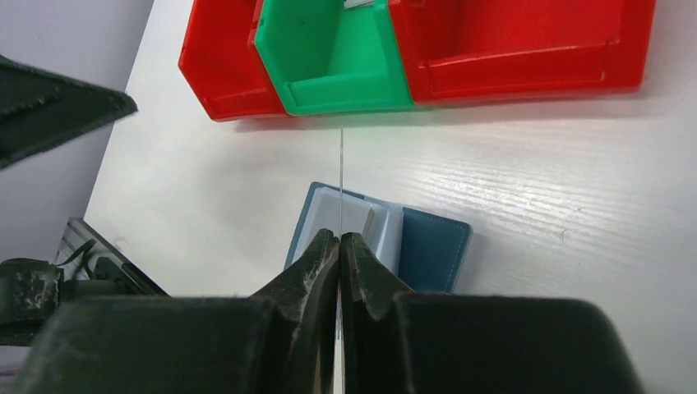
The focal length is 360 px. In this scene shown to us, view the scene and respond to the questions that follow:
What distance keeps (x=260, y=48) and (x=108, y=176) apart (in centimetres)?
47.9

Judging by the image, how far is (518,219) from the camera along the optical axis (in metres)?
0.213

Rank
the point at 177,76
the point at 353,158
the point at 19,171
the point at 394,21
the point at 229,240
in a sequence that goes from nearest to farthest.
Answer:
1. the point at 394,21
2. the point at 353,158
3. the point at 229,240
4. the point at 177,76
5. the point at 19,171

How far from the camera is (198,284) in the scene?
0.390 metres

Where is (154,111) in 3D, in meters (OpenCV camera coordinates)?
(-0.293, -0.130, 0.541)

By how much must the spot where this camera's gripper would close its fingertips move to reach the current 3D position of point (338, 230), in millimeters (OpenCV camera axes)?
(-3, 9, 133)

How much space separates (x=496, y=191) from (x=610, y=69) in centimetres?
8.6

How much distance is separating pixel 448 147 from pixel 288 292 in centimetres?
19.6

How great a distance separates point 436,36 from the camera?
0.743 feet

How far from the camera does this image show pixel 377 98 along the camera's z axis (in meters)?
0.250

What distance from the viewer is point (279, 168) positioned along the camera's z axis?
1.134 ft

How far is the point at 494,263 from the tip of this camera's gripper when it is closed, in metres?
0.117

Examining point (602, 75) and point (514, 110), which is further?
point (514, 110)

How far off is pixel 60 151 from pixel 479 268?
71.9 centimetres

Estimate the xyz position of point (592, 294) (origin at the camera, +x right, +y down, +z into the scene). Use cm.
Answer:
(13.0, 5.2, 18.4)

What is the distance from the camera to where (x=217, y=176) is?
40.6 cm

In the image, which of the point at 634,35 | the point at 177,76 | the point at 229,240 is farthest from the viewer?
the point at 177,76

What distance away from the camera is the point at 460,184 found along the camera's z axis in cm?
23.8

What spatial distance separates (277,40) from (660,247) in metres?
0.277

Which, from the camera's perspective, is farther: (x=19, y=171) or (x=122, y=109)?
(x=19, y=171)

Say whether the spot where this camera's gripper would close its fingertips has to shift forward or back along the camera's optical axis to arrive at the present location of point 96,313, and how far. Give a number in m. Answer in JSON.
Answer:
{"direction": "back", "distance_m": 0.117}

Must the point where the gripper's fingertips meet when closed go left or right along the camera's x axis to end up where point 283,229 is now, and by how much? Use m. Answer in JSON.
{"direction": "left", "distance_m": 0.055}

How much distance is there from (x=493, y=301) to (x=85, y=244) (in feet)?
2.302

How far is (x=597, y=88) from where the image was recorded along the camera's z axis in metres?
0.176

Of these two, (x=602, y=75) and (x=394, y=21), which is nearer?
(x=602, y=75)

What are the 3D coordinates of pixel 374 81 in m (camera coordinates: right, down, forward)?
(0.020, -0.078, 0.243)

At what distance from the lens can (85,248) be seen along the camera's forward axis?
572 mm
